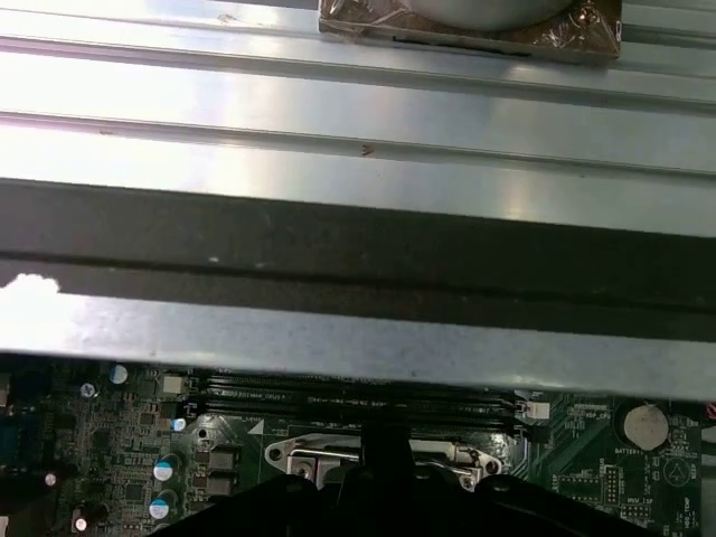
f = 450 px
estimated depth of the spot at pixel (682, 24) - 247 mm
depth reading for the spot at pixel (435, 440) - 192 mm
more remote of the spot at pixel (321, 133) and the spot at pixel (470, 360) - the spot at pixel (321, 133)
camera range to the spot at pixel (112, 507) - 185 mm
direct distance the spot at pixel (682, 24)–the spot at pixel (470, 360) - 302 mm
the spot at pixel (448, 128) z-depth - 237 mm
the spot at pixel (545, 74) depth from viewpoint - 239 mm
